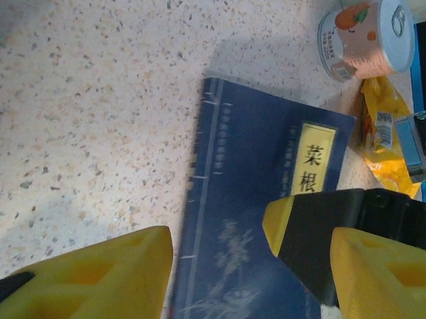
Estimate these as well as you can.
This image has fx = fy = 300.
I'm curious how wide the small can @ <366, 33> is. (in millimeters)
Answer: 94 mm
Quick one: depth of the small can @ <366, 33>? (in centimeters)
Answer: 26.1 cm
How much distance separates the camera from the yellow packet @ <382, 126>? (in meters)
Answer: 0.292 m
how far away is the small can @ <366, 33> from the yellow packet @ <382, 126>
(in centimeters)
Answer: 9.0 cm
